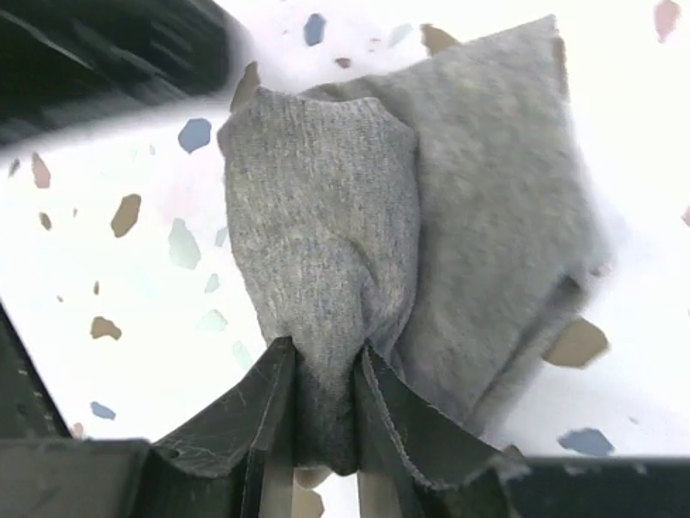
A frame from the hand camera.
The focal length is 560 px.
So how far is the surface at (390, 3) from the surface at (395, 59) (m)? -> 0.017 m.
In terms of distance from the camera, by what margin does the surface at (95, 198) exceed the surface at (625, 189) (m)? -> 0.094 m.
How far does the camera sit from the surface at (395, 59) (m)? -> 0.161 m.
Give the depth of the surface at (390, 3) relative to the camera. [m] -> 0.162 m.
